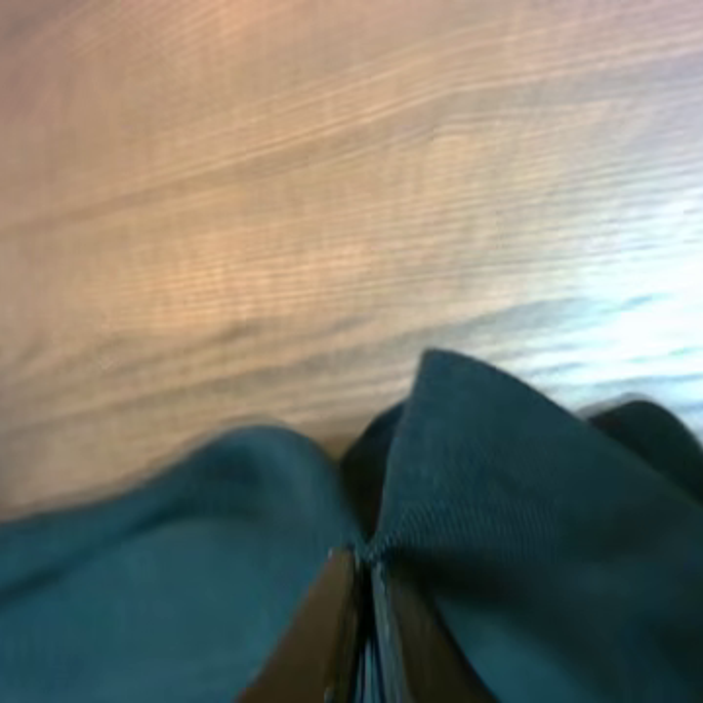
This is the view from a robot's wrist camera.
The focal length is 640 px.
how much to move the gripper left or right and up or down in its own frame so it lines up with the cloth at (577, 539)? You'd move 0.070 meters right and 0.075 meters down.
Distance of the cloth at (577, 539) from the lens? The cloth at (577, 539) sits about 0.211 meters away.
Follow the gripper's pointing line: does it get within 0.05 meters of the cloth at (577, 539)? No.
